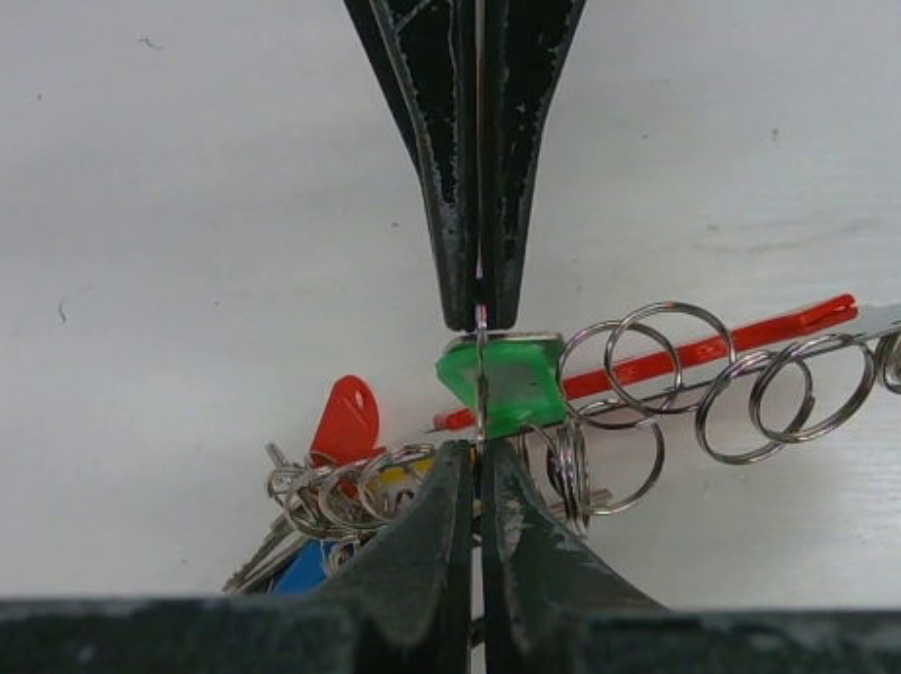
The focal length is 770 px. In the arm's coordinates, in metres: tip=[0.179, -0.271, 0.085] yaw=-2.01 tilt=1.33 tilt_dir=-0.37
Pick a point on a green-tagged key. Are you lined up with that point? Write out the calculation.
Green-tagged key: at (520, 360)
Spot straight below the gripper: (557, 532)
Offset right in the image ≈ 0.013 m, after correcting for the viewing angle (in raw pixels, the point is left of the landing spot)
Offset up in the image ≈ 0.013 m
Image right, in the arm's axes = (cos(yaw), sin(yaw)) = (cos(-2.01), sin(-2.01)) = (-0.425, -0.905)
Image up, in the arm's axes = (-sin(yaw), cos(yaw)) = (0.905, -0.425)
Move = offset right × image right + offset up × image up = 0.013 × (-0.425, -0.905) + 0.013 × (0.905, -0.425) = (0.006, -0.017) m
Goal = tip + move = (0.179, -0.271) + (0.006, -0.017) = (0.185, -0.288) m
Length of the move = √(0.006² + (-0.017)²) = 0.018 m
Lined up (within 0.02 m)? 0.018 < 0.02, so yes
